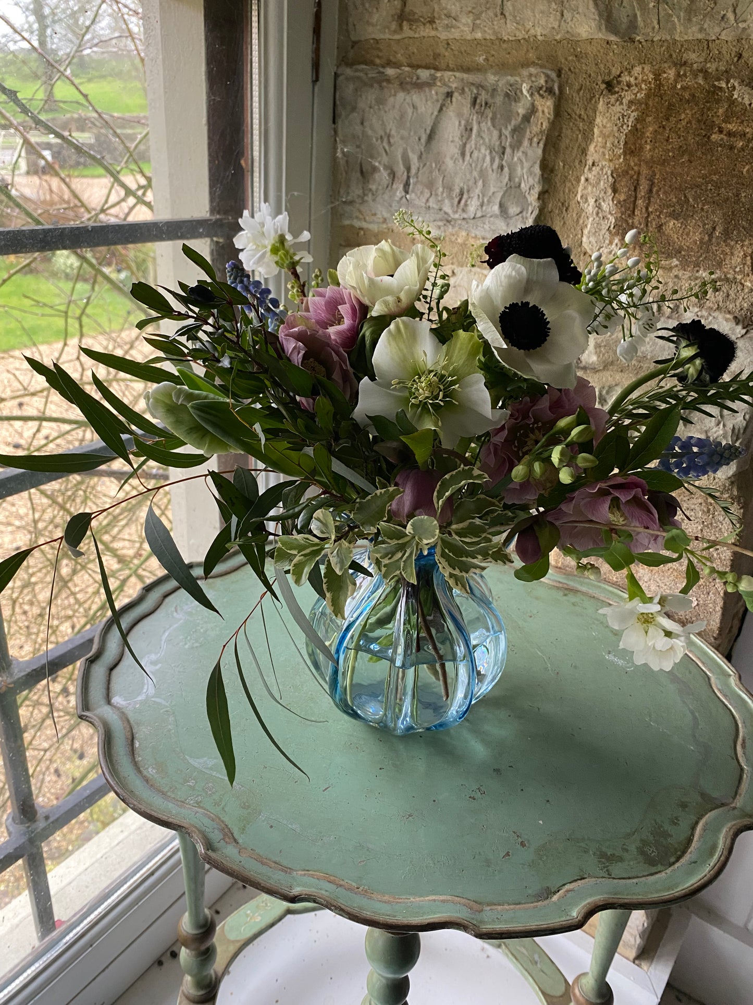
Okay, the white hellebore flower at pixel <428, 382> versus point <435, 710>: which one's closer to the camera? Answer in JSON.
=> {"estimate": "white hellebore flower at pixel <428, 382>"}
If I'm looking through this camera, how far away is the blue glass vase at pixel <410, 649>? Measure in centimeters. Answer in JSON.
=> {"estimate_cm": 82.6}
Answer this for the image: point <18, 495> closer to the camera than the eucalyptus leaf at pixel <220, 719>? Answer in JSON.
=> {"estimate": false}
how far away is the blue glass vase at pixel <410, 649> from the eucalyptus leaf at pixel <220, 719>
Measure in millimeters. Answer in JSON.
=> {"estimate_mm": 167}
